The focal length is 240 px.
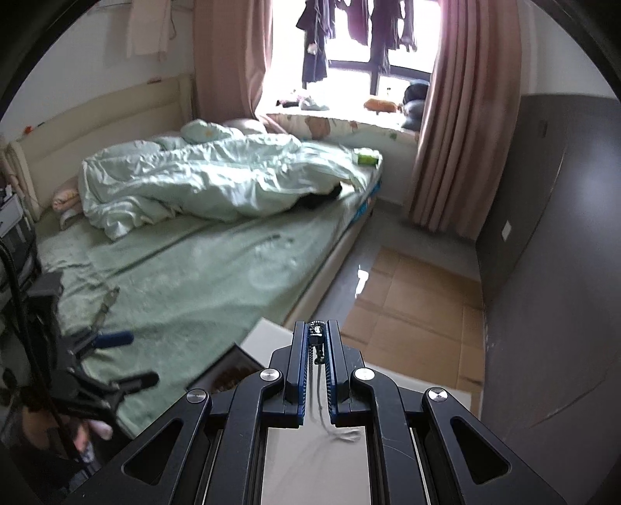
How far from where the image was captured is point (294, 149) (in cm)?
111.3

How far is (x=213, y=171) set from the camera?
81.0 centimetres

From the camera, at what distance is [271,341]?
419 mm

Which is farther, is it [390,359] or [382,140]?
[382,140]

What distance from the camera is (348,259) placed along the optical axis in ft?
4.264

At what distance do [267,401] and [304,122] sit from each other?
1872 mm

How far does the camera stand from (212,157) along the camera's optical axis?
39.84 inches

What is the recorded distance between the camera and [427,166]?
1283 millimetres

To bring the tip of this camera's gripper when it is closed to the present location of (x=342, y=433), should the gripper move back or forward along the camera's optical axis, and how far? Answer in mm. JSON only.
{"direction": "forward", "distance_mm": 170}

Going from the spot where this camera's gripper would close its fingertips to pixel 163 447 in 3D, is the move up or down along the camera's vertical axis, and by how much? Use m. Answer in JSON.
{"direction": "down", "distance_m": 0.018}

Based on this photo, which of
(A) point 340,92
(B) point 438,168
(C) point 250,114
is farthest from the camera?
(A) point 340,92

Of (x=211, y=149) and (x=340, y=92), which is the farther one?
(x=340, y=92)

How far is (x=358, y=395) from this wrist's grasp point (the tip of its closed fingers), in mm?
58

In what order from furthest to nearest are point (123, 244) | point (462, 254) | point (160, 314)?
point (462, 254) → point (123, 244) → point (160, 314)

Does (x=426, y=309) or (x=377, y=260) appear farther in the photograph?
(x=377, y=260)

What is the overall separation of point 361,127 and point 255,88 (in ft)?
2.780

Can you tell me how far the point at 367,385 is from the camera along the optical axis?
7.3 cm

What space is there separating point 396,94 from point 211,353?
2.599 meters

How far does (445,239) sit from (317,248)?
125.0 centimetres

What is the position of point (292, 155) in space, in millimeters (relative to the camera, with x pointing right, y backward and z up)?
(-100, -1019, 518)

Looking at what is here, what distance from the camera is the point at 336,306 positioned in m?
1.056

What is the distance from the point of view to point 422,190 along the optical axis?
1379 millimetres

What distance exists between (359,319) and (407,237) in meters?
0.774

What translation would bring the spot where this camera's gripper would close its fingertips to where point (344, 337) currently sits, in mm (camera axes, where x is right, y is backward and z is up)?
(122, -807, -245)

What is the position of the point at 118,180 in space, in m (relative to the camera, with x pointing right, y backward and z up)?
(-0.981, -0.844, 0.437)

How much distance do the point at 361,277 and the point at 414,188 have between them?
724 mm

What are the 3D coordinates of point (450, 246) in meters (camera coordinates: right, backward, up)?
(0.935, -1.449, 0.143)
